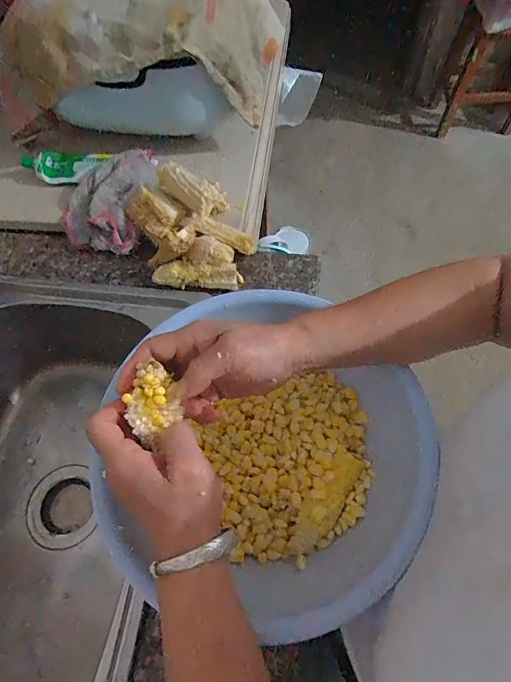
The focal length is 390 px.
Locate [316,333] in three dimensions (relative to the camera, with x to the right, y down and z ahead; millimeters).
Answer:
(48, -6, 306)

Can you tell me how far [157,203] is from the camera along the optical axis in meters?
0.509

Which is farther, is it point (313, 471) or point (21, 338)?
point (21, 338)

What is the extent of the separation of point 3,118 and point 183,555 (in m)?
0.677

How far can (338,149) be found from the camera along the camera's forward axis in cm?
146.9

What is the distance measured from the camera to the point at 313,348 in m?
0.303

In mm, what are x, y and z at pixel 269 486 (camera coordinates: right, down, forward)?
(13, 134, 359)

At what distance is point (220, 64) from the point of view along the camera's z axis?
0.504m

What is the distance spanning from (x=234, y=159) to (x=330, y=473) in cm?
48.9

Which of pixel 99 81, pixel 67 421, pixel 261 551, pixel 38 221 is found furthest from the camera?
pixel 67 421

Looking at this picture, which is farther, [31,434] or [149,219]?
[31,434]

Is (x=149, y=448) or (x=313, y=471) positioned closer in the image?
(x=149, y=448)

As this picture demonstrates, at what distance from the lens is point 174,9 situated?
46.7 cm

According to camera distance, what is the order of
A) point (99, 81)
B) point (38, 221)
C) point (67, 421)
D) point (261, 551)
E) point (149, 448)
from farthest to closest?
1. point (67, 421)
2. point (38, 221)
3. point (99, 81)
4. point (261, 551)
5. point (149, 448)

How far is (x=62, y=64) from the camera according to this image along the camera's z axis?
0.504 meters

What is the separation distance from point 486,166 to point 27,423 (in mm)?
1650

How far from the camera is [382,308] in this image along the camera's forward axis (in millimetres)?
322

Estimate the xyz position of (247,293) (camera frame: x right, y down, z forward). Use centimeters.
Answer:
(-0.8, -4.7, 39.1)

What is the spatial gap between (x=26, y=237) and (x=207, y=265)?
11.34 inches

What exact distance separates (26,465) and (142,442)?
0.426 m

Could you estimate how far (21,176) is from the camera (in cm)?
59.1

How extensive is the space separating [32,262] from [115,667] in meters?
0.480

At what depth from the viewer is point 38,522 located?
21.88 inches
